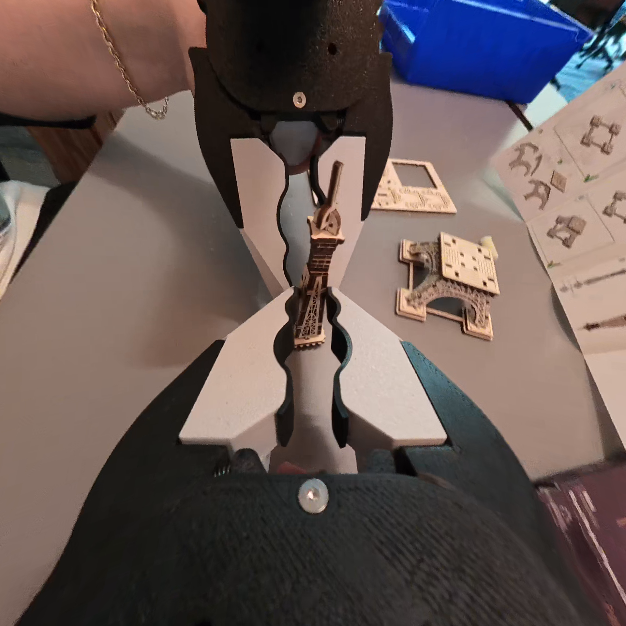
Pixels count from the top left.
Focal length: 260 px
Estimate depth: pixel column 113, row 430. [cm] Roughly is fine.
15 cm
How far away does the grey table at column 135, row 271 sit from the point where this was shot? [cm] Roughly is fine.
20 cm
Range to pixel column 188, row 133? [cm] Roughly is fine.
28 cm
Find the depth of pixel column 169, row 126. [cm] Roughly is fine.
29 cm
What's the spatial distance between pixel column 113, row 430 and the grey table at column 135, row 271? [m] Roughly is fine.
0.11 m
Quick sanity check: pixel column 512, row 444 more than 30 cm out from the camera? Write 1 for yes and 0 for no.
0
